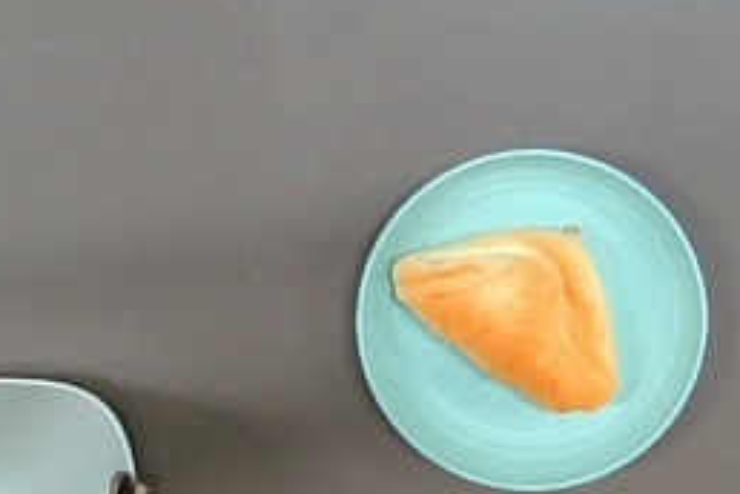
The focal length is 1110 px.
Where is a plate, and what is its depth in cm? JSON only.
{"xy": [463, 415], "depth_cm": 65.1}
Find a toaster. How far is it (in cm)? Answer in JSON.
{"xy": [4, 486], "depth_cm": 52.4}
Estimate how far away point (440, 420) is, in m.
0.649
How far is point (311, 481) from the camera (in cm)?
66.6
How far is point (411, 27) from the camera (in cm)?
62.2
